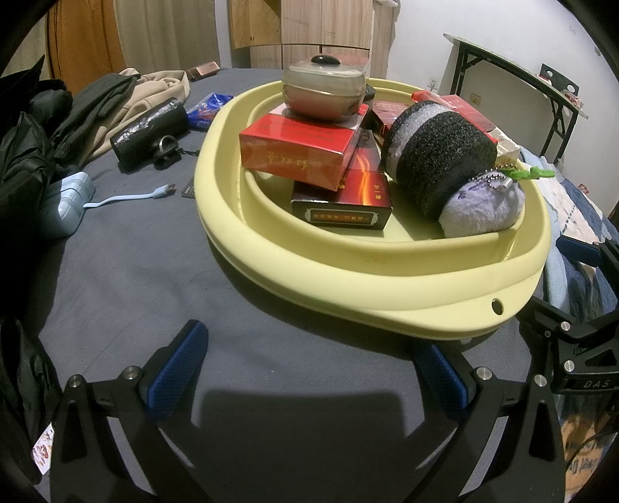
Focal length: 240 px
The camera's distance to pixel [381, 204] is greater than its distance to pixel [375, 308] by 0.038 metres.
Depth comparison of pixel [207, 423] and pixel [137, 170]: the farther is pixel [137, 170].
The z-distance from the camera to pixel [346, 278] is 0.072 metres.
The range from the camera to pixel [245, 211] is 0.110 metres.
From the viewpoint of this photo, pixel [423, 300] is 0.069 metres away.
